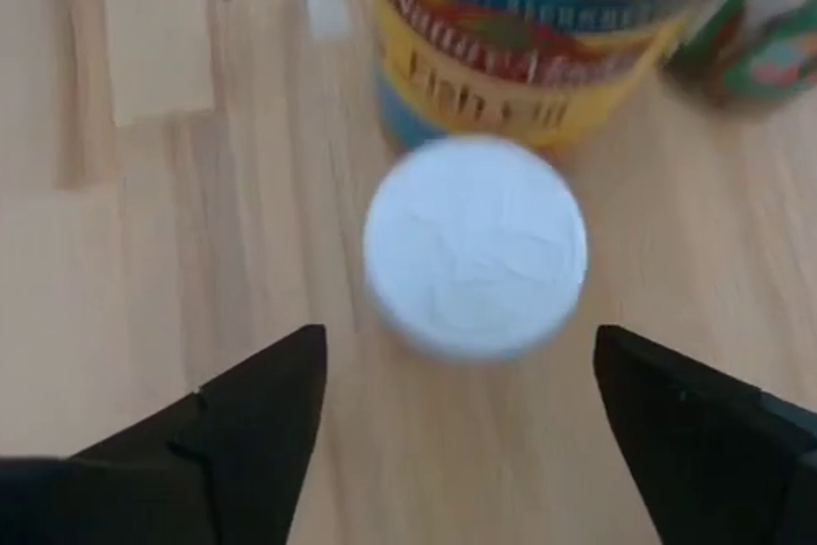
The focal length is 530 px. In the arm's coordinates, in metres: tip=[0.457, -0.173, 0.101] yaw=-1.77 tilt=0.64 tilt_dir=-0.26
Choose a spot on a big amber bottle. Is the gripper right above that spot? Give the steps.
Big amber bottle: pixel (524, 38)
Where the gripper would land: (469, 344)
Error right in the image ≈ 0.006 m
Error up in the image ≈ 0.049 m
Image right, in the arm's axes = (cos(yaw), sin(yaw)) = (cos(-1.77), sin(-1.77)) = (-0.198, -0.980)
Image up, in the arm's axes = (-sin(yaw), cos(yaw)) = (0.980, -0.198)
Move = error right × image right + error up × image up = 0.006 × (-0.198, -0.980) + 0.049 × (0.980, -0.198) = (0.047, -0.016) m
Goal = tip + move = (0.457, -0.173) + (0.047, -0.016) = (0.504, -0.189) m
Distance to move = √(0.047² + (-0.016)²) = 0.050 m
Lined up (within 0.02 m)? 0.050 ≥ 0.02, so no
